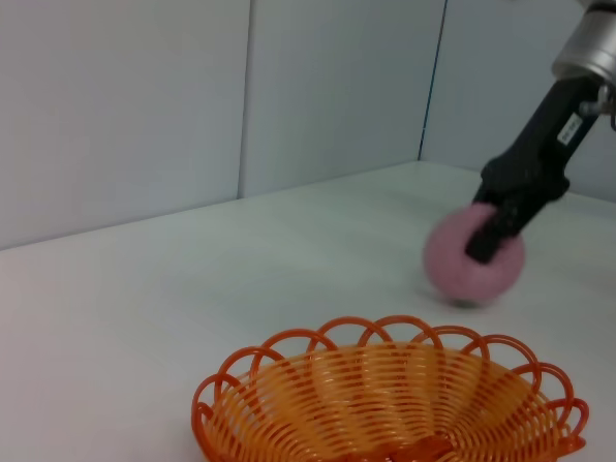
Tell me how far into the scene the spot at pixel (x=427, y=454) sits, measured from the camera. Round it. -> Looking through the camera, the spot at pixel (x=427, y=454) is about 28 cm away.
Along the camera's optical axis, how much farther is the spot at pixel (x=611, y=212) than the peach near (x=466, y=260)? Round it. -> The additional distance from the camera to the spot at pixel (x=611, y=212), beyond the peach near (x=466, y=260), is 32 cm.
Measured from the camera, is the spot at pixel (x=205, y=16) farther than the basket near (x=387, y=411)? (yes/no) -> Yes
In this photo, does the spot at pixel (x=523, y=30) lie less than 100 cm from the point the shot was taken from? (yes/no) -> Yes
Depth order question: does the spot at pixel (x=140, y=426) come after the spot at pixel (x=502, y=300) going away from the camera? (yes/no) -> No
